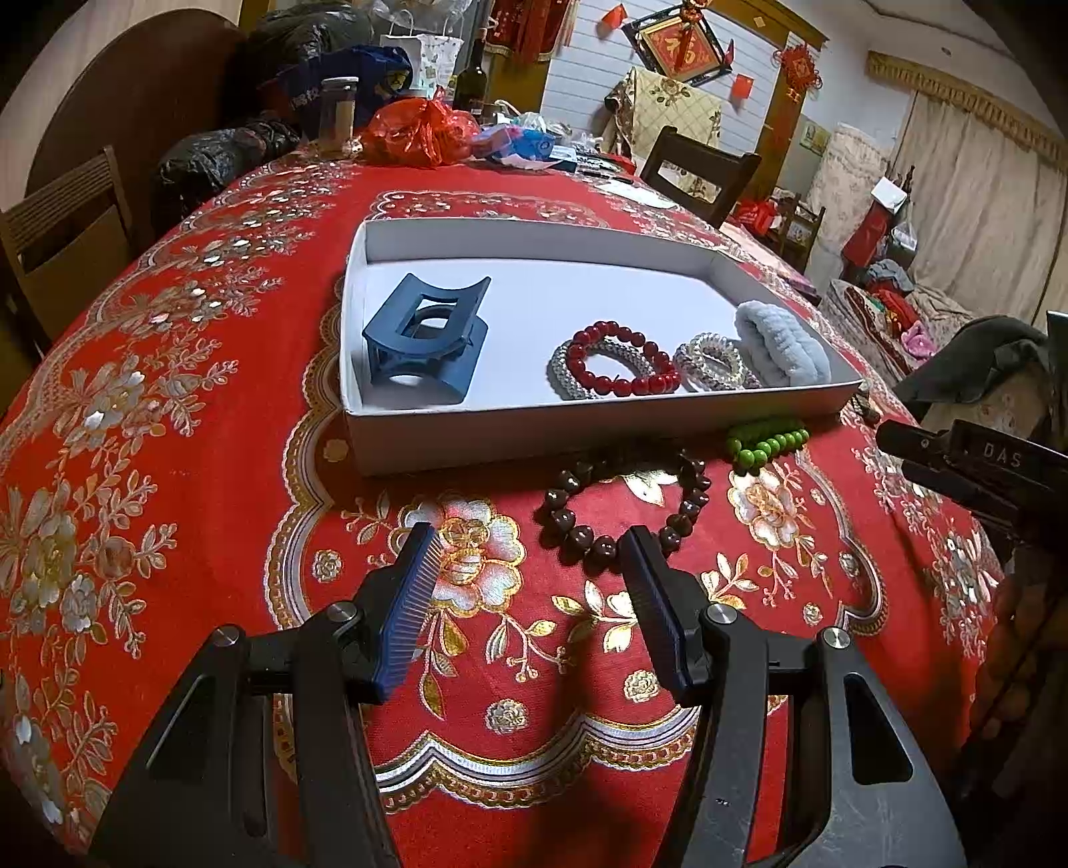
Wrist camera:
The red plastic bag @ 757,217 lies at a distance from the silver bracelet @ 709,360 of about 3.296 metres.
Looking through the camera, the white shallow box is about 0.293 metres away.
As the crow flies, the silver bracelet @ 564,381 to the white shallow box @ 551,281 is 0.128 metres.
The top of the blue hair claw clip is 0.032 metres above the tabletop.
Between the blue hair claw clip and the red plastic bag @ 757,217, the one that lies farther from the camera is the red plastic bag.
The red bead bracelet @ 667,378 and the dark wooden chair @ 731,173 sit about 0.760 metres from each other.
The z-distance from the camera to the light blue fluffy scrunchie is 0.241 metres.
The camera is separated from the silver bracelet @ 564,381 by 0.202 metres.
